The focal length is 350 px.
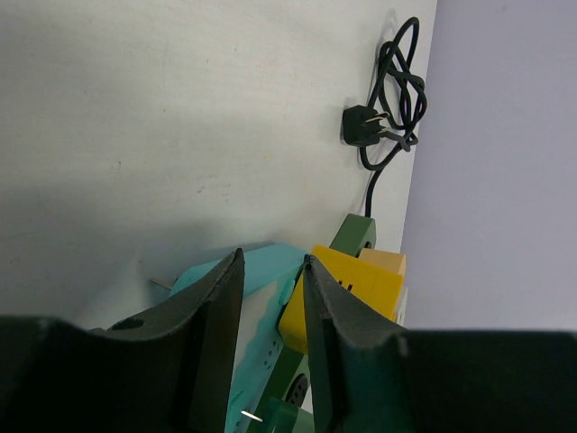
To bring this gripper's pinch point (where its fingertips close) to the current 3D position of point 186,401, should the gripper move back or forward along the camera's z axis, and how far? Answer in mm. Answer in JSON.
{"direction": "back", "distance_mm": 77}

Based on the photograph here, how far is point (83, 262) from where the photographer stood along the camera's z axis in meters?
0.137

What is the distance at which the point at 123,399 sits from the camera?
0.169 ft

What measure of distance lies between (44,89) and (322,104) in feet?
0.700

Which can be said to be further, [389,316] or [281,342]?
[281,342]

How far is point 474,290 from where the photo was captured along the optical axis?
73.5 centimetres

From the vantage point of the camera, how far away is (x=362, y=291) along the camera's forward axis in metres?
0.196

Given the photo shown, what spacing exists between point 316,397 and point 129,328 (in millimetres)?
51

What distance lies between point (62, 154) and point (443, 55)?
733 mm

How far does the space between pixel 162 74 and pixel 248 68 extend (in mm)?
63

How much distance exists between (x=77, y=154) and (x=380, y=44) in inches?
14.14

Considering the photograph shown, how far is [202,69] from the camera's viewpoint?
0.562ft

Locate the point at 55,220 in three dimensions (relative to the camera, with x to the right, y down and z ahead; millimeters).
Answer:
(-83, 1, 125)

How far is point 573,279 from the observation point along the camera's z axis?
0.641 metres

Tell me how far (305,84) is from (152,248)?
0.547 feet

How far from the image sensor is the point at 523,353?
32 millimetres

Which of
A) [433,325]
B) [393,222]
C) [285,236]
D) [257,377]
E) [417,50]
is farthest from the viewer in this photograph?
[433,325]

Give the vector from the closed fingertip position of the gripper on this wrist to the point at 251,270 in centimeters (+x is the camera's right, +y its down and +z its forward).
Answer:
(-1.2, 0.8, 2.6)

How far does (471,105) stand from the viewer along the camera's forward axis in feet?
2.194

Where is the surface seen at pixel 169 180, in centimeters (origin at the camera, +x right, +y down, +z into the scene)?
(-5.6, -1.8, 16.7)

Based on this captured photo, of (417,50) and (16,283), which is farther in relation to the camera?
(417,50)

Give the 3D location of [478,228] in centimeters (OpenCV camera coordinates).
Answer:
(38.5, 2.0, 70.7)

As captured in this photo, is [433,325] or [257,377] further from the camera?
[433,325]

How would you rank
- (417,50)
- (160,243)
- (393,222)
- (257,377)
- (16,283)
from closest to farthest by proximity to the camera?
(16,283)
(160,243)
(257,377)
(417,50)
(393,222)

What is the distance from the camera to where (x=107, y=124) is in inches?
5.33

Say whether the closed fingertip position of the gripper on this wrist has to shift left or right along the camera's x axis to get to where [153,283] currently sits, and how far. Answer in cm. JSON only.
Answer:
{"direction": "left", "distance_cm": 5.9}

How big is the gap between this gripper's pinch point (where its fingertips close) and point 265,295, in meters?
0.032
